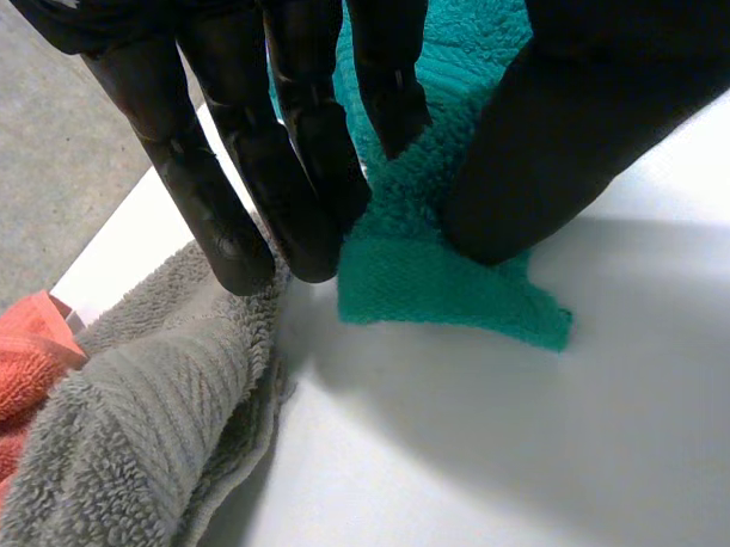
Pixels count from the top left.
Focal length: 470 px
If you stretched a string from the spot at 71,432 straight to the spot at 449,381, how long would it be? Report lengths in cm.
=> In the real scene, the spot at 71,432 and the spot at 449,381 are separated by 9.3 cm, point to point.
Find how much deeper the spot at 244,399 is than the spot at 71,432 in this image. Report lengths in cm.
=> The depth gap between the spot at 71,432 and the farther spot at 244,399 is 2.8 cm.
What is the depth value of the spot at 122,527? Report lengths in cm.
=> The distance between the lens and the spot at 122,527 is 9.6 cm.
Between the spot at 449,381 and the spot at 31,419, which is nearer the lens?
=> Weighing the spot at 31,419 against the spot at 449,381 for camera distance, the nearer is the spot at 449,381.
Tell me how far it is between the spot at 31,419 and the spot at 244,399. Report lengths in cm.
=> Going straight from the spot at 31,419 to the spot at 244,399 covers 12.3 cm.
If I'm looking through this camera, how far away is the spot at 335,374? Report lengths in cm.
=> From the viewpoint of this photo, the spot at 335,374 is 14.0 cm away.
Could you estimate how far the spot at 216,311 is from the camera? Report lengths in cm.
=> The distance between the camera and the spot at 216,311 comes out to 14.2 cm.
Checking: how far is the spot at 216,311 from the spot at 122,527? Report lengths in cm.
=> The actual distance between the spot at 216,311 and the spot at 122,527 is close to 6.2 cm.
